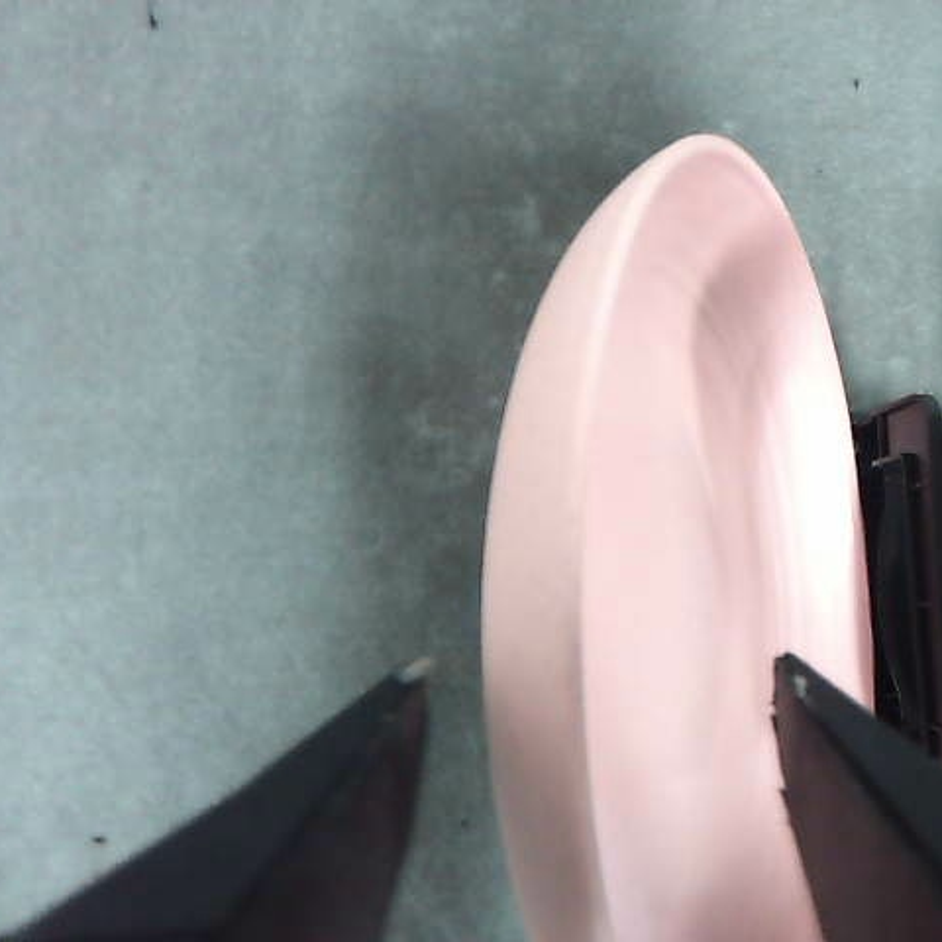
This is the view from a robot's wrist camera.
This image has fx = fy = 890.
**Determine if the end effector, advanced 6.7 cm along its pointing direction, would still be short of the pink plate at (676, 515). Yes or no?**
Yes

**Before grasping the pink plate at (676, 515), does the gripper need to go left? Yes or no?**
No

